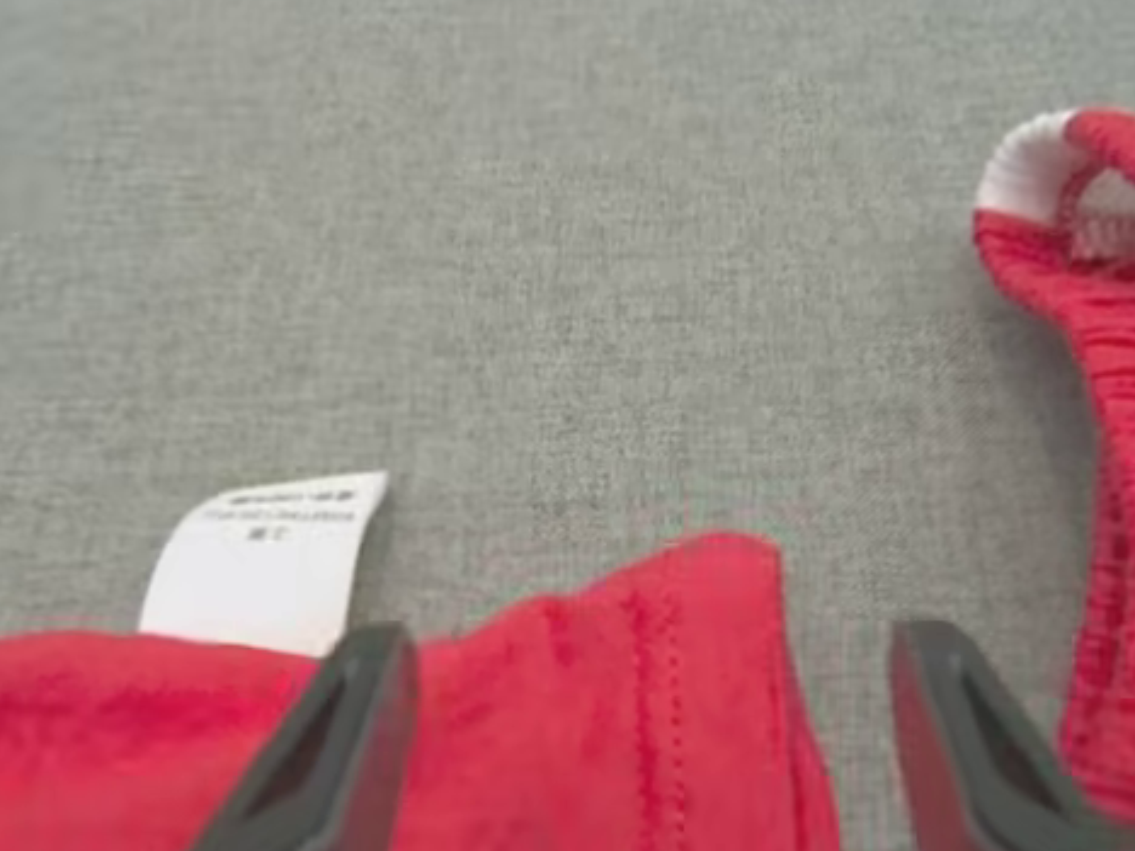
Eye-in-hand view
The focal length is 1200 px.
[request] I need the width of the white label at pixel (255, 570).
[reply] 26 millimeters
